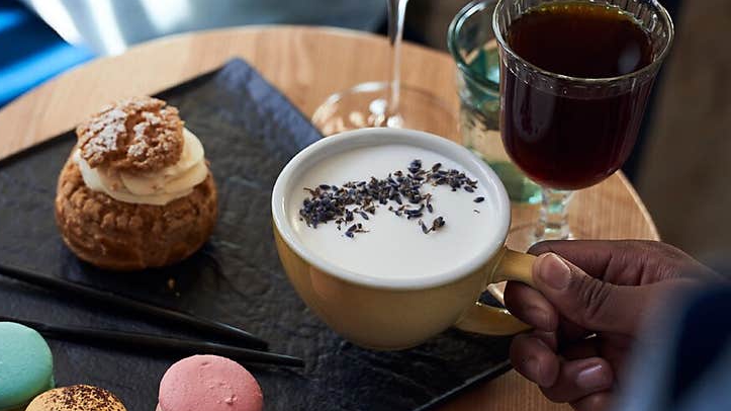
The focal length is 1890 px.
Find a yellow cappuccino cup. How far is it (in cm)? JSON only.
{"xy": [395, 236], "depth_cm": 80.0}
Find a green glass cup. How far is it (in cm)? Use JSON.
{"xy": [484, 95], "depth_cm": 90.9}
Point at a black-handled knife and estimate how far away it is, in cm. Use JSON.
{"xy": [79, 334], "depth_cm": 84.4}
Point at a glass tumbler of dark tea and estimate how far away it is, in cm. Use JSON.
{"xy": [575, 80], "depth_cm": 80.3}
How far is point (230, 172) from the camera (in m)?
0.94
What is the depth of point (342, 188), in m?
0.82
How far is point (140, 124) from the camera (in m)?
0.87
